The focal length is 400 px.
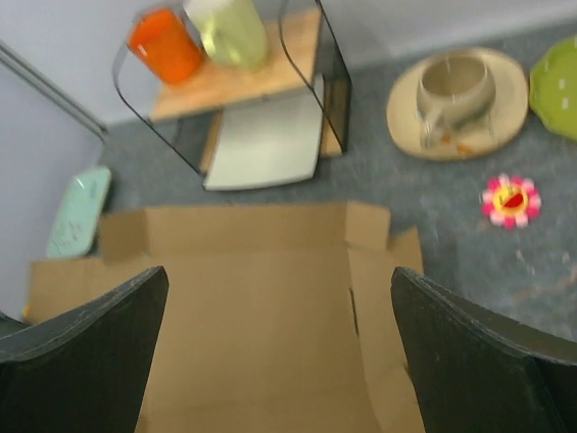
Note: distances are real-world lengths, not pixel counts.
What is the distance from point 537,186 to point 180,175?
622 millimetres

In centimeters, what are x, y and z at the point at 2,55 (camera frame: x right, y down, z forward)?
(-60.9, -34.3, 83.5)

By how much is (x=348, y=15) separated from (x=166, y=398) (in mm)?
643

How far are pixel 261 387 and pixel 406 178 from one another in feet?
1.188

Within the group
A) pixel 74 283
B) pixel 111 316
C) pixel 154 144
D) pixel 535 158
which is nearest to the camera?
pixel 111 316

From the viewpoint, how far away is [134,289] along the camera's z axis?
0.390 ft

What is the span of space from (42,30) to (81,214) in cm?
38.3

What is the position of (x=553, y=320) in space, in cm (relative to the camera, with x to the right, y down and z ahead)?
(29.8, 11.7, 44.8)

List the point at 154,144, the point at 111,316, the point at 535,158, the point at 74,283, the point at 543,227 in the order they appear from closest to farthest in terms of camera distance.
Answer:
the point at 111,316, the point at 74,283, the point at 543,227, the point at 535,158, the point at 154,144

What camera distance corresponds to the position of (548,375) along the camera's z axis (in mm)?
63

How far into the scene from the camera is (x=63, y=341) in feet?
0.266

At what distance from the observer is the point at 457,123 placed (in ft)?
1.754

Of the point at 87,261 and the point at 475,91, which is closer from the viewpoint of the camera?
the point at 87,261

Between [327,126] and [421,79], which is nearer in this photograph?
[421,79]

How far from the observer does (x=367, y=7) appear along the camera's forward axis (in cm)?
66.5

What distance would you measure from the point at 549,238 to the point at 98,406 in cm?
53.5

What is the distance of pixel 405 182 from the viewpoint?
599mm

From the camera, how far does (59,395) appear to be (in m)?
0.078

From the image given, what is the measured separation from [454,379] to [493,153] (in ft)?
1.779

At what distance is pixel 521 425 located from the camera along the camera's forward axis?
0.070 m

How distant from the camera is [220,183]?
0.708 metres

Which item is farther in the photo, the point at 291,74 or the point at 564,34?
the point at 564,34

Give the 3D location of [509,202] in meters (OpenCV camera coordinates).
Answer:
(0.279, -0.017, 0.506)
